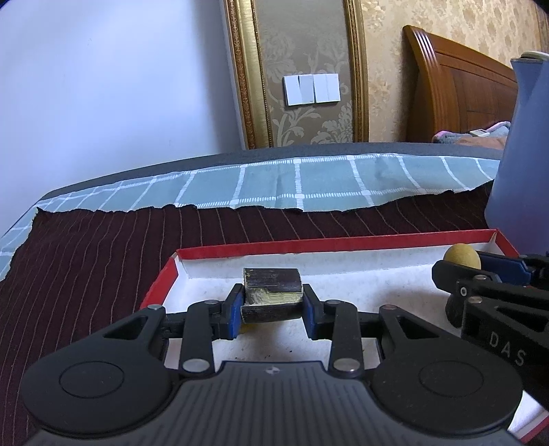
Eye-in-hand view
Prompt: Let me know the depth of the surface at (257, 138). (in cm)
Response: It's roughly 70 centimetres from the lens.

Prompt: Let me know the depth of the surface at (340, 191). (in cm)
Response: It's roughly 34 centimetres from the lens.

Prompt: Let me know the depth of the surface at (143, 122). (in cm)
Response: It's roughly 68 centimetres from the lens.

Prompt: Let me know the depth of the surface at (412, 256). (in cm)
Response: It's roughly 21 centimetres from the lens.

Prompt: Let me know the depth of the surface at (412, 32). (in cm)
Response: It's roughly 61 centimetres from the lens.

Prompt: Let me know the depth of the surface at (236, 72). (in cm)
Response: It's roughly 58 centimetres from the lens.

